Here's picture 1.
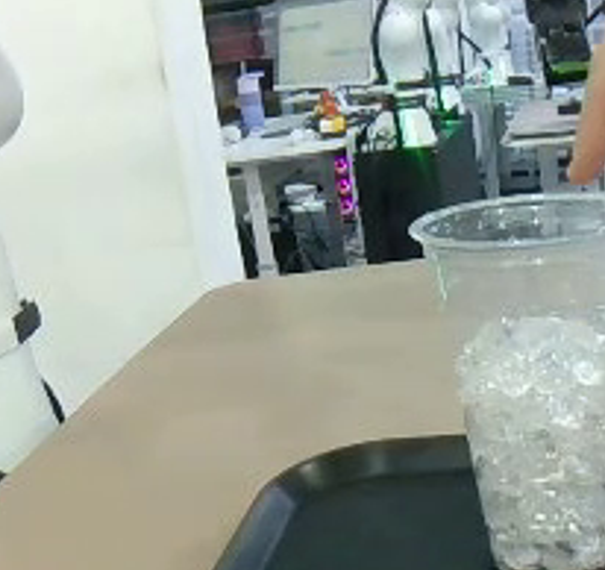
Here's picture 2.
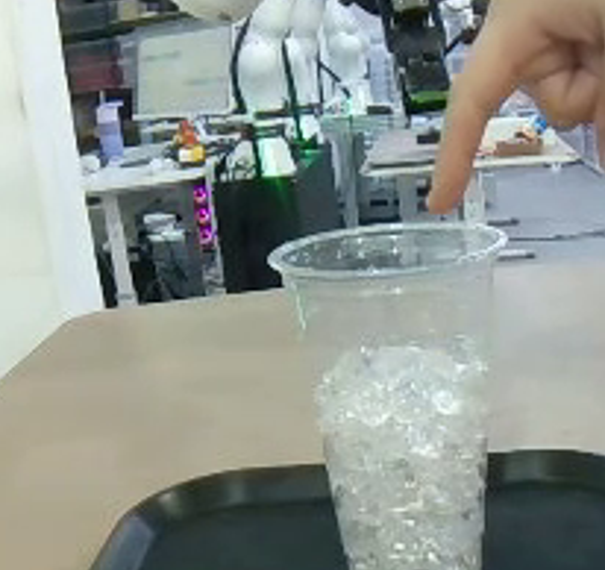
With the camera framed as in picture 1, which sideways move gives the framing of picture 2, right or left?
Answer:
Right.
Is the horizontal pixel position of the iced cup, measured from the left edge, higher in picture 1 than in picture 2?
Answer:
Yes.
